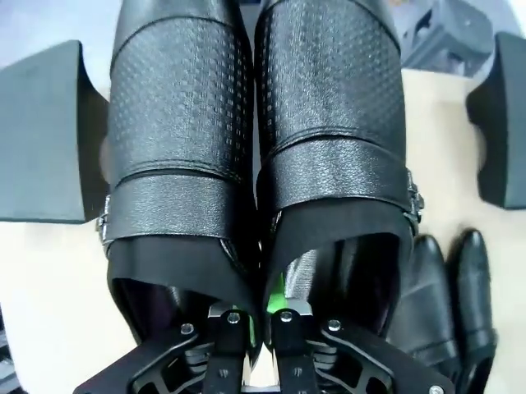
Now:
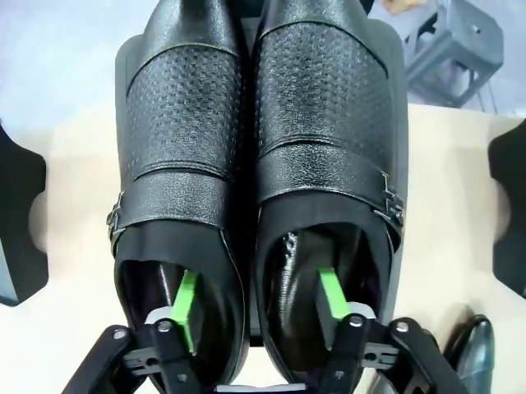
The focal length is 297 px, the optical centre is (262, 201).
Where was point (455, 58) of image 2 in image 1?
[450, 50]
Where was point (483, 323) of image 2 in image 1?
[475, 234]
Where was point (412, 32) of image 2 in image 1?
[410, 28]
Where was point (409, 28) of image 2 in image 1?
[407, 25]
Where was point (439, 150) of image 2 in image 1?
[426, 102]
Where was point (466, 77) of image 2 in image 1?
[461, 68]
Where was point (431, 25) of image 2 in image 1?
[426, 21]
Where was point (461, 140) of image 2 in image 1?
[443, 96]
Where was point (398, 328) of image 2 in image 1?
on the gripper
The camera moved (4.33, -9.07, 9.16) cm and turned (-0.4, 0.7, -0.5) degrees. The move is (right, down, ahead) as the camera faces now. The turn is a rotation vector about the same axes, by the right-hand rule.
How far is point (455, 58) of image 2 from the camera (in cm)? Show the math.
Same point in image 1: (450, 50)
Lens distortion: too large to triangulate
Estimated depth ≈ 85.9 cm
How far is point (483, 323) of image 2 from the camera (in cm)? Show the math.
Same point in image 1: (475, 234)
Lens distortion: too large to triangulate
Estimated depth ≈ 24.2 cm
